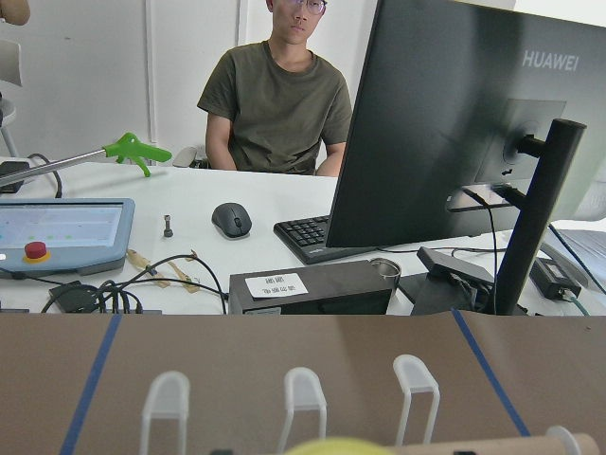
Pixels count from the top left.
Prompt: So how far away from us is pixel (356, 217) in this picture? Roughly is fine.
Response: Approximately 0.58 metres.

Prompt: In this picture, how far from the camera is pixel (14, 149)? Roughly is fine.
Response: Approximately 1.66 metres.

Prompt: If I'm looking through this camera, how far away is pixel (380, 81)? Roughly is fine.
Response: Approximately 0.48 metres.

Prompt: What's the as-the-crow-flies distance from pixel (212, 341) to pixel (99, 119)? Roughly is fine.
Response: Approximately 2.08 metres.

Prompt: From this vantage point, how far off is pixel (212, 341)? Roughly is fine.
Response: Approximately 0.46 metres.

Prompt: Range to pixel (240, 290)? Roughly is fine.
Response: Approximately 0.61 metres.

